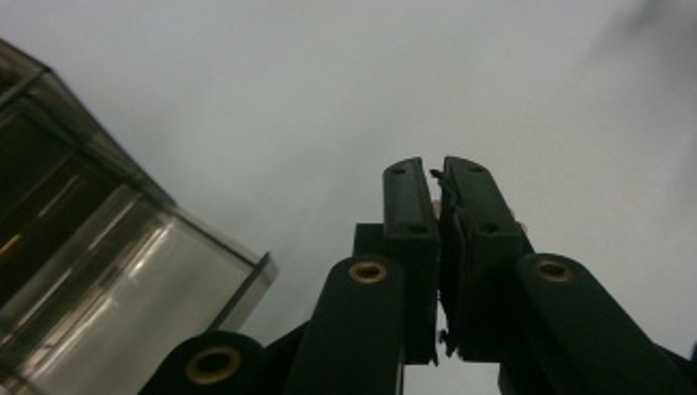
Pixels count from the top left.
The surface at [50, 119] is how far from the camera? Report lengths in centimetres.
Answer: 15.3 centimetres or so.
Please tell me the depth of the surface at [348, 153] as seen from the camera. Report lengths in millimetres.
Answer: Maybe 246 millimetres.
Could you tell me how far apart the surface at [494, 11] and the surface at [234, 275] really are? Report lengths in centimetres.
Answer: Close to 21.8 centimetres.
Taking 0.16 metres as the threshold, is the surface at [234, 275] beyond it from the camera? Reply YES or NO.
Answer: YES
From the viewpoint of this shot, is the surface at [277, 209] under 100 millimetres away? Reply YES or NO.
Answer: NO
